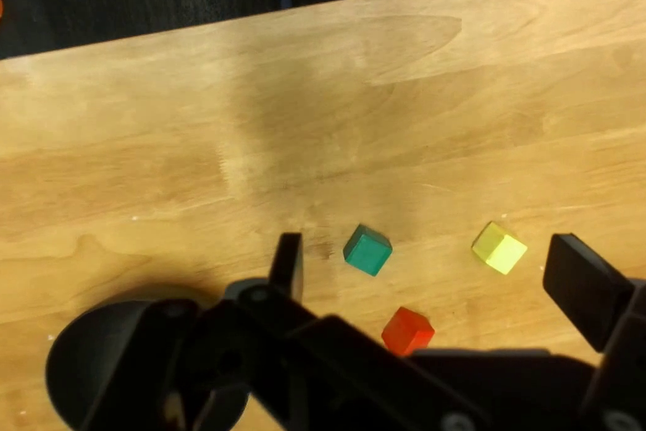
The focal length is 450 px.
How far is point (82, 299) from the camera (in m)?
0.431
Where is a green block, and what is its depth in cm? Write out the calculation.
Location: (369, 249)
Edges: (350, 239), (385, 261)
Size in the image = sqrt((385 - 350)^2 + (261 - 239)^2) = 41 px
Physical size: about 3.9 cm
Depth = focal length * physical size / size in the image = 450 * 3.9 / 41 = 42.8 cm
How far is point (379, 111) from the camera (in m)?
0.402
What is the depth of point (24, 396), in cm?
45.9
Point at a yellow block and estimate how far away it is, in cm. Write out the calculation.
Location: (498, 249)
Edges: (479, 235), (516, 262)
Size in the image = sqrt((516 - 479)^2 + (262 - 235)^2) = 46 px
Physical size: about 4.2 cm
Depth = focal length * physical size / size in the image = 450 * 4.2 / 46 = 41.1 cm
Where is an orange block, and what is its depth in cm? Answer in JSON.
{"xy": [407, 332], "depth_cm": 44.9}
